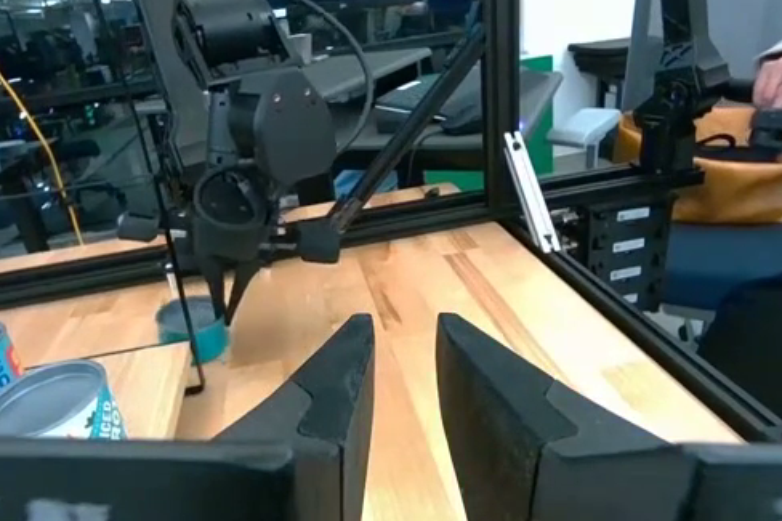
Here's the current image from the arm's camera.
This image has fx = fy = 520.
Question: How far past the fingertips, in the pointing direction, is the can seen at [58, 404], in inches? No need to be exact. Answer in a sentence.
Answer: Along the tool axis, the can seen at [58, 404] sits beyond the tool tip by 5 in.

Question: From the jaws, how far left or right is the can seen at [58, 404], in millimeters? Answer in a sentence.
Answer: The lateral shift required before the jaws line up with the can seen at [58, 404] is 169 mm left.

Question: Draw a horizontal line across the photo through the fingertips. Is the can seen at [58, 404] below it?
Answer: Yes.

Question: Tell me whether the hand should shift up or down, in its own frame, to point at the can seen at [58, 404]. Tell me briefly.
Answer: It's down in the gripper's frame.

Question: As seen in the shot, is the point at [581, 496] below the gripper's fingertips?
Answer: Yes.

